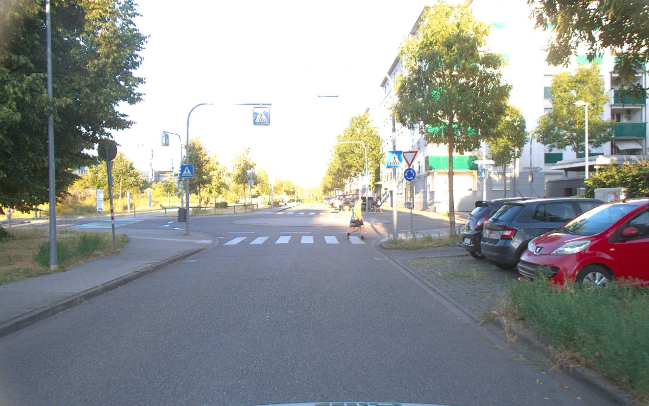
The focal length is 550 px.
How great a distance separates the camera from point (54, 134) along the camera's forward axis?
1329 cm

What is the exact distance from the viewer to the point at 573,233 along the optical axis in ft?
28.3

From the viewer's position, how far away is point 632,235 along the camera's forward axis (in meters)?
7.99

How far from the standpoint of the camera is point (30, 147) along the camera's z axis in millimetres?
12017

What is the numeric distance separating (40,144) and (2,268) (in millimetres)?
2813

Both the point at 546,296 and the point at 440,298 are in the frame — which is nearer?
the point at 546,296

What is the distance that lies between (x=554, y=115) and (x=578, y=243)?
86.2 feet

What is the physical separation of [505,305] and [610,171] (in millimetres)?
13787

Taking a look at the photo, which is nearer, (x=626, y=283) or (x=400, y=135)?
(x=626, y=283)

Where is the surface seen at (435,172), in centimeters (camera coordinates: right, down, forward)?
(932, -228, 4818)

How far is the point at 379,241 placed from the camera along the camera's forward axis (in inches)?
864

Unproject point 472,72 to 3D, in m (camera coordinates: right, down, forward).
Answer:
(4.66, -3.96, 17.82)

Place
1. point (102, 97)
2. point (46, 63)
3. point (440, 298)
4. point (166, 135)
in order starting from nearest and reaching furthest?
point (440, 298), point (46, 63), point (102, 97), point (166, 135)

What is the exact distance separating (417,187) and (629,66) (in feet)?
164

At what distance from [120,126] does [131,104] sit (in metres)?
0.76

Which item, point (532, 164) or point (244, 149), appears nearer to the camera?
point (532, 164)

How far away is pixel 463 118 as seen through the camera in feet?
61.6

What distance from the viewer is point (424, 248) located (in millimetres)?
17330

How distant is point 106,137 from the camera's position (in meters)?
14.0

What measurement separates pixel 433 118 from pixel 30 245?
14588mm

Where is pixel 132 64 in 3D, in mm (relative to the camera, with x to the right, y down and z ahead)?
(-4844, -3172, 13396)

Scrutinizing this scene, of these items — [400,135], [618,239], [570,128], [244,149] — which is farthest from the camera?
[400,135]

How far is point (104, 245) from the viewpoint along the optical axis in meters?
16.3
